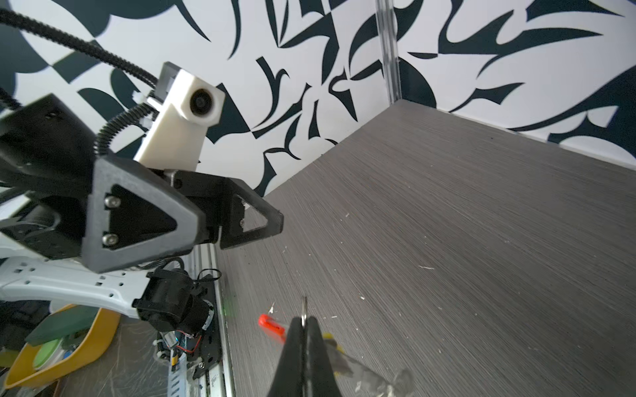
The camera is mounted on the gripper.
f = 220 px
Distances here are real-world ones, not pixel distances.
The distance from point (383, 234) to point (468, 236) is 5.4 inches.
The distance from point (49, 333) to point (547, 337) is 39.0 inches.
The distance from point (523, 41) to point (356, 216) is 16.7 inches.
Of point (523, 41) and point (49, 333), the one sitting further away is point (49, 333).
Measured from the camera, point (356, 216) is 19.4 inches away.
